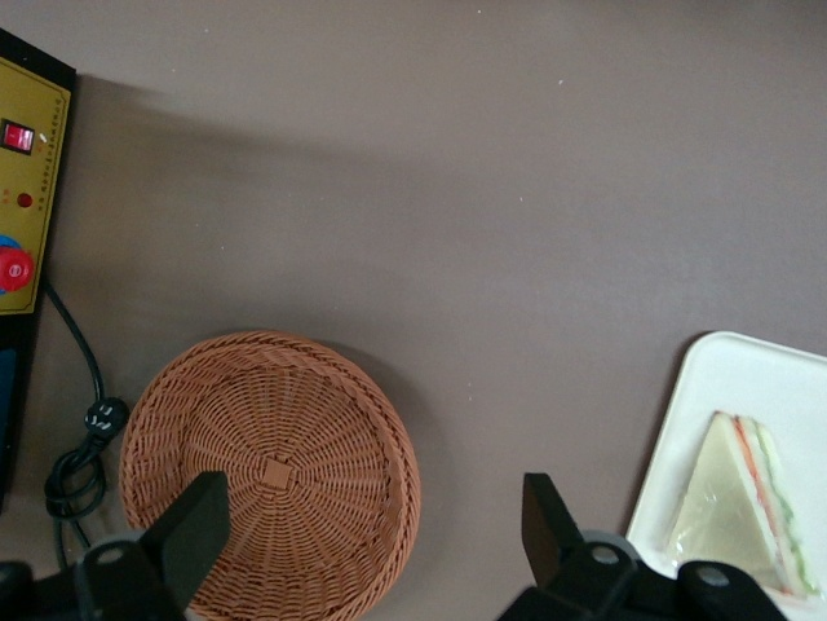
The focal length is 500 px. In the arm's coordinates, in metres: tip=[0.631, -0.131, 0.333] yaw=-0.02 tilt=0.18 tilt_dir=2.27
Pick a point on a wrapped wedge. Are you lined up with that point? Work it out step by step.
Wrapped wedge: pixel (751, 503)
Going straight down, the gripper lands at: (443, 359)
Gap right in the picture ~ 0.259 m
Gap up in the picture ~ -0.116 m
Picture right, in the arm's axes = (cos(yaw), sin(yaw)) = (cos(-0.02), sin(-0.02)) = (1.000, -0.020)
Picture up, in the arm's axes = (-sin(yaw), cos(yaw)) = (0.020, 1.000)
Move = gap right * picture right + gap up * picture up = 0.259 * (1.000, -0.020) + (-0.116) * (0.020, 1.000) = (0.257, -0.121) m
Goal = tip + move = (0.631, -0.131) + (0.257, -0.121) = (0.888, -0.252) m
Length of the move = sqrt(0.257**2 + (-0.121)**2) = 0.284 m
Lined up (within 0.02 m)? 0.284 >= 0.02, so no
